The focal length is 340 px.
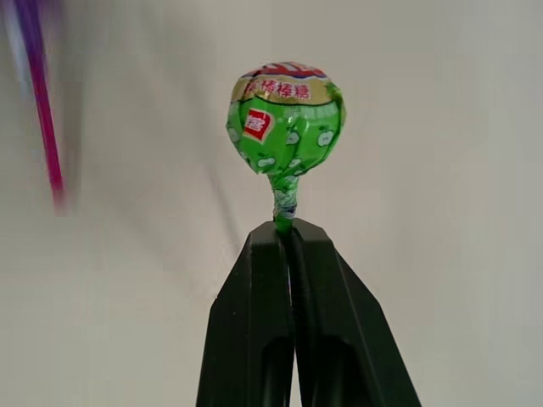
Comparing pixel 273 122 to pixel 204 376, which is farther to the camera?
pixel 273 122

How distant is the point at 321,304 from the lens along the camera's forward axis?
6.4 cm

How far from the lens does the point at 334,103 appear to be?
0.08m

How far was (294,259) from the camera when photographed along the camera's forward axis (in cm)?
7.7

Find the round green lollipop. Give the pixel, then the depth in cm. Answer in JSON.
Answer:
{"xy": [285, 128], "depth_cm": 7.9}

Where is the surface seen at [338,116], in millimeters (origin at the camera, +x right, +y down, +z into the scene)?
(18, -22, 84)

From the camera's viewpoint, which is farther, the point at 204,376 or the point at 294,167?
the point at 294,167

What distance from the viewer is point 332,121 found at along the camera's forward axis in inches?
3.27

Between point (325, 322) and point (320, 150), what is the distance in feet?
0.14

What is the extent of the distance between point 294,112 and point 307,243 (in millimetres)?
31

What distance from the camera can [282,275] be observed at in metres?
0.07

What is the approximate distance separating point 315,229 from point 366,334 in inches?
1.25

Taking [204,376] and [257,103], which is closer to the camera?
[204,376]

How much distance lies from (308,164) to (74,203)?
97 mm

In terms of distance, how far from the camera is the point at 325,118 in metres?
0.08

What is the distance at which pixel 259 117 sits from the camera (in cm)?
7.9

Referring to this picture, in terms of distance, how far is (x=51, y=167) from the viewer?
12.7cm

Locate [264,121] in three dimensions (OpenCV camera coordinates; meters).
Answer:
(-0.001, -0.019, 0.079)
